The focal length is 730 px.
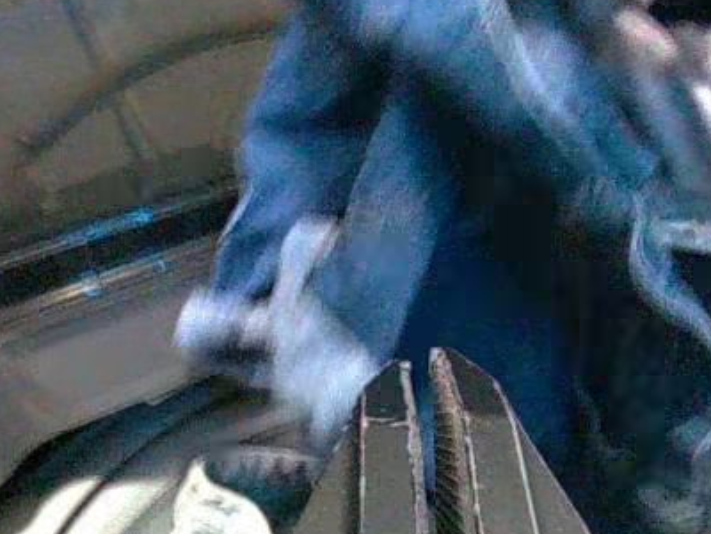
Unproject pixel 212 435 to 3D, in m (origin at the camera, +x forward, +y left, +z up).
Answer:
(0.470, 0.094, -0.110)

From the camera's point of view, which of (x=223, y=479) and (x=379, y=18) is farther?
(x=223, y=479)

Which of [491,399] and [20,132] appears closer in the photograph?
[491,399]

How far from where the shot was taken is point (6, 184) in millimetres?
362

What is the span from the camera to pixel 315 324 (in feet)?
0.759

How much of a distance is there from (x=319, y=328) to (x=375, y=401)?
13.5 centimetres

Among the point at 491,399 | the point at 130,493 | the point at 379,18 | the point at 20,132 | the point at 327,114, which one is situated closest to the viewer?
the point at 491,399

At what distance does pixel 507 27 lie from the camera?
7.53 inches

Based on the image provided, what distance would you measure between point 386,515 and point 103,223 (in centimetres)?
32.8

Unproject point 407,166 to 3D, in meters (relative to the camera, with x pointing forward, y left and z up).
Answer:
(0.210, -0.015, 0.029)

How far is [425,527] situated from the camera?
7.6 centimetres

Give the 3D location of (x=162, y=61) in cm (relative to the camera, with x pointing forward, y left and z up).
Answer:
(37.6, 10.0, 10.6)

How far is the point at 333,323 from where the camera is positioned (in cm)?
22.8

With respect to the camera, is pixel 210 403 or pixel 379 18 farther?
pixel 210 403

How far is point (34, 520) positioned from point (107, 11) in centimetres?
27.2

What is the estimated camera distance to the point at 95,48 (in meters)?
0.357

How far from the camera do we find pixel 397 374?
0.102 m

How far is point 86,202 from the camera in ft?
1.269

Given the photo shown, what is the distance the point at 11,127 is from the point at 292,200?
184 millimetres

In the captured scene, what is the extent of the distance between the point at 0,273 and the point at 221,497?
0.195 meters

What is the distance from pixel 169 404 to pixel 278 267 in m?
0.241

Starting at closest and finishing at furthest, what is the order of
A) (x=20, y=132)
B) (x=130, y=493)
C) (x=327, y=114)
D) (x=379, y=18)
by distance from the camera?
(x=379, y=18) → (x=327, y=114) → (x=20, y=132) → (x=130, y=493)

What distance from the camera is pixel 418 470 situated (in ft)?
0.274
